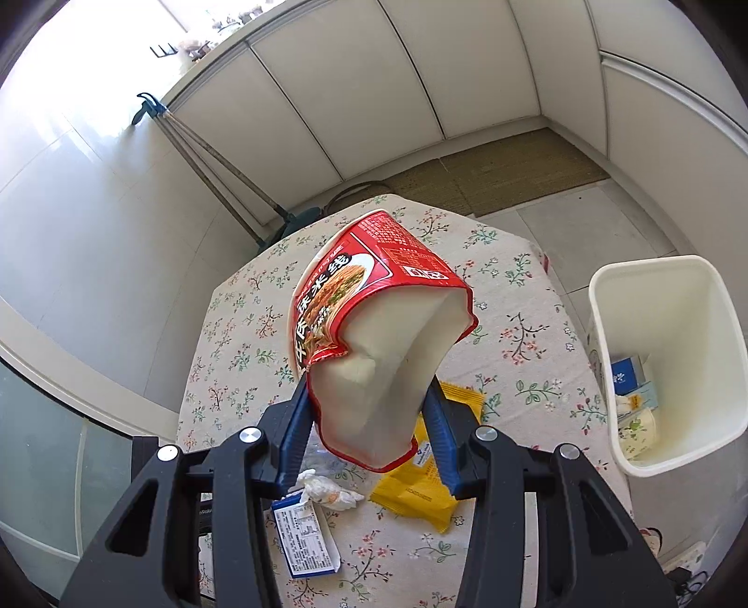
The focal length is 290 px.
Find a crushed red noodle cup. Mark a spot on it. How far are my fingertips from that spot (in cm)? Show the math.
Where the fingertips would meet: pixel (370, 389), depth ≈ 12.9 cm
Crushed red noodle cup: pixel (377, 311), depth ≈ 9.6 cm
Forward = object depth − fingertip depth = 9.6 − 12.9 = -3.3 cm
Right of the fingertips ≈ 0.2 cm
Down from the fingertips ≈ -3.6 cm
Straight-line distance = √(forward² + right² + down²) = √((-3.3)² + 0.2² + (-3.6)²) = 4.9 cm
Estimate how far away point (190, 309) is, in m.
0.691
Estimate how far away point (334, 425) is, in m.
0.106
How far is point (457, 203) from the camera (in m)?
0.788
